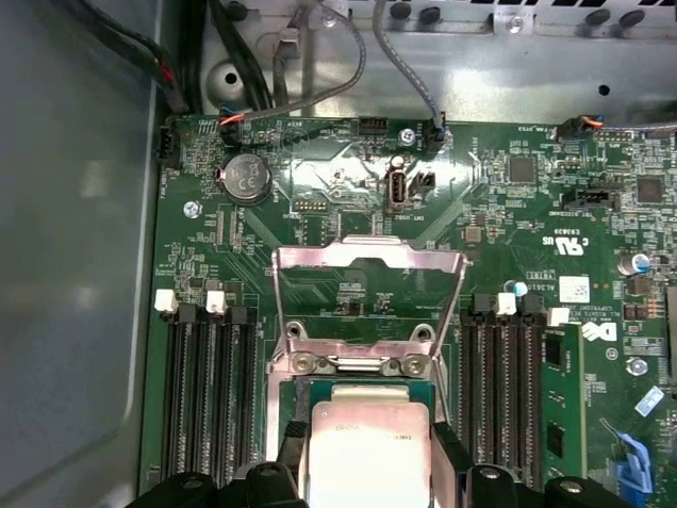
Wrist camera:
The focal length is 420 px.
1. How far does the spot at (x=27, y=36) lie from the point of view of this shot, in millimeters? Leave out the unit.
112
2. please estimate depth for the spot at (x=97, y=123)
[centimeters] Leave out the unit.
14.4
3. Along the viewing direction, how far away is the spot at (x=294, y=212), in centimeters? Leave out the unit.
18.7
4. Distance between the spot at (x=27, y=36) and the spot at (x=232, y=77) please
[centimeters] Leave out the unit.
10.5
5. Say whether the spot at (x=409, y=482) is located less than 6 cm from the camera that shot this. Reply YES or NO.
NO.
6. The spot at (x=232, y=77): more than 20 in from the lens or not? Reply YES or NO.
NO.
